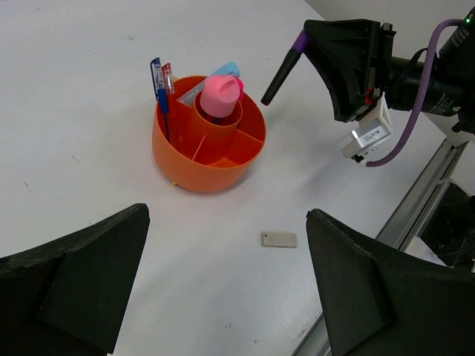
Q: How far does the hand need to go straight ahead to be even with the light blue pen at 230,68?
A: About 268 mm.
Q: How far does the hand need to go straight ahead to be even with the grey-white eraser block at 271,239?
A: About 122 mm.
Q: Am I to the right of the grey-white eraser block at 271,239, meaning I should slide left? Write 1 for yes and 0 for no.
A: 0
